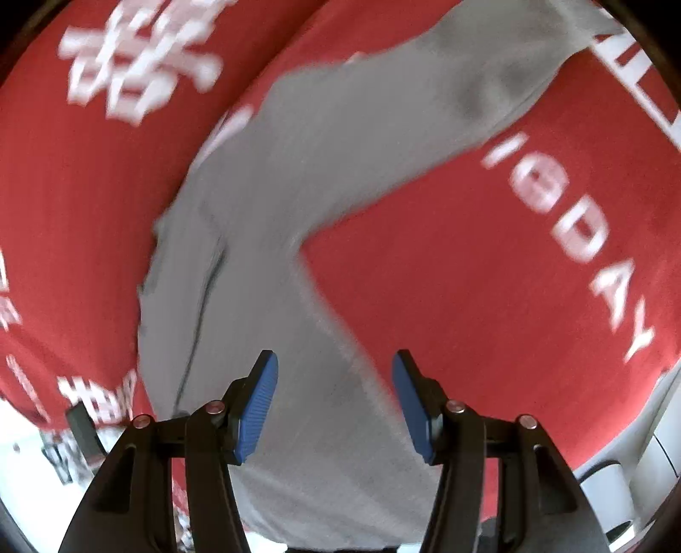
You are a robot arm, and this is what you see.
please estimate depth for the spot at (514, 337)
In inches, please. 5.4
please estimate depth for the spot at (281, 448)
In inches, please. 8.5
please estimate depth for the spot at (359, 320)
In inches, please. 7.3
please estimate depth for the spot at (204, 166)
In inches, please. 10.7
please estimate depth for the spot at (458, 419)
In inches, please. 2.7
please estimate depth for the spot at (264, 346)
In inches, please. 8.5
